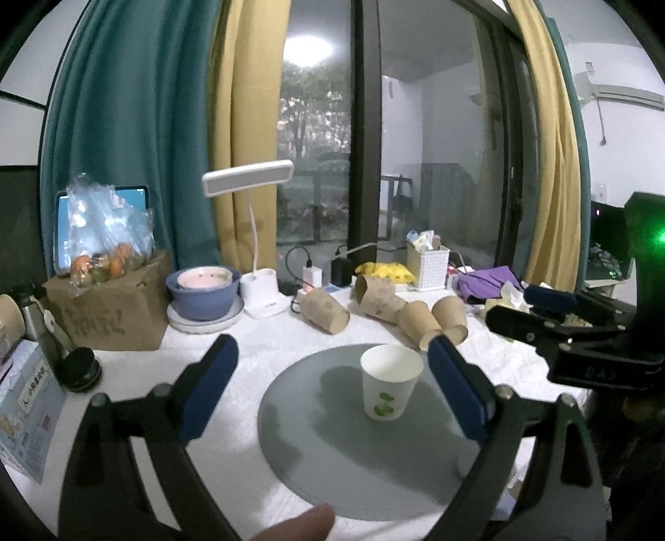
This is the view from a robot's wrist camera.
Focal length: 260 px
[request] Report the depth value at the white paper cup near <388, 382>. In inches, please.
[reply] 9.6
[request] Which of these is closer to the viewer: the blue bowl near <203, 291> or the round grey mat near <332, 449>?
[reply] round grey mat
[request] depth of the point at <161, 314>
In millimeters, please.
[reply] 416
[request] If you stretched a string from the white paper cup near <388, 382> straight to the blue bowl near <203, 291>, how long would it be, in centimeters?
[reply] 35.5
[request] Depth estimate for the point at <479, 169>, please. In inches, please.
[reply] 37.7
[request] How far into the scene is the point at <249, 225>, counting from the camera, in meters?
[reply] 0.539
